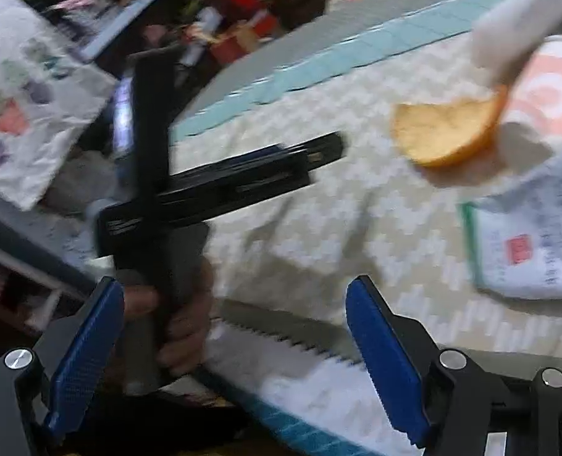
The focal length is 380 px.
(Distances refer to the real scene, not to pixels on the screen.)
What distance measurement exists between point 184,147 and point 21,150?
56.1 centimetres

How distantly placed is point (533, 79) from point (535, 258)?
3.90 inches

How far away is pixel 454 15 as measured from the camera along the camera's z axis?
1.051ft

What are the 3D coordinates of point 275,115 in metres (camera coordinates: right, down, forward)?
(-0.005, -0.142, 0.468)

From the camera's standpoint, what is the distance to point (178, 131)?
775 mm

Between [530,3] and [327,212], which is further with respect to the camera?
[327,212]

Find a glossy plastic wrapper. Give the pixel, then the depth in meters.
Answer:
(555,221), 0.138 meters

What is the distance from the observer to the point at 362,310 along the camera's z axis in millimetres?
108

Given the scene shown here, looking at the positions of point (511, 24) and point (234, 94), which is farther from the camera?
point (234, 94)

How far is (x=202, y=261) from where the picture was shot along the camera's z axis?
24.4 centimetres

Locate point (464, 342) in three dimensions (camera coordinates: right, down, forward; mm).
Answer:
(92, 58, 170)

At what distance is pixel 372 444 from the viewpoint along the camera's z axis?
0.171 m

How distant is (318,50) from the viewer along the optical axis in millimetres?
509

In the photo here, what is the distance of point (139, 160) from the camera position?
187mm

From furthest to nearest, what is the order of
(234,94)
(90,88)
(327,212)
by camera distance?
(90,88) > (234,94) > (327,212)

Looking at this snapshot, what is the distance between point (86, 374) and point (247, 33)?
194.2cm

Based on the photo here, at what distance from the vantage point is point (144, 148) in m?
0.189

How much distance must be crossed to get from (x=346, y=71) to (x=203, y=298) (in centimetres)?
30.4
